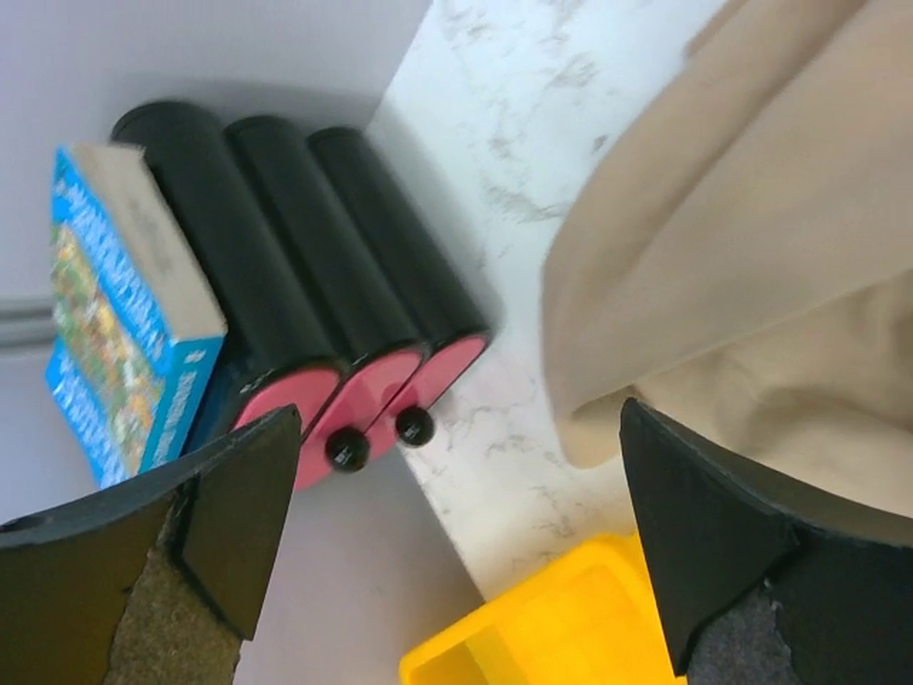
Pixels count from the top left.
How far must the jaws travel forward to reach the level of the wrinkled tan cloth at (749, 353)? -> 0.076 metres
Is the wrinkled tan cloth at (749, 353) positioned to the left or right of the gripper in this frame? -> Right
